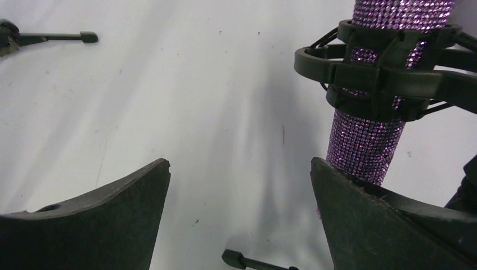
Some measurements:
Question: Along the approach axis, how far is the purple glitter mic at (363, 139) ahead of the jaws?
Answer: 1.5 centimeters

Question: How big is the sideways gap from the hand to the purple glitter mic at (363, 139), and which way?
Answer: 7.9 centimeters right

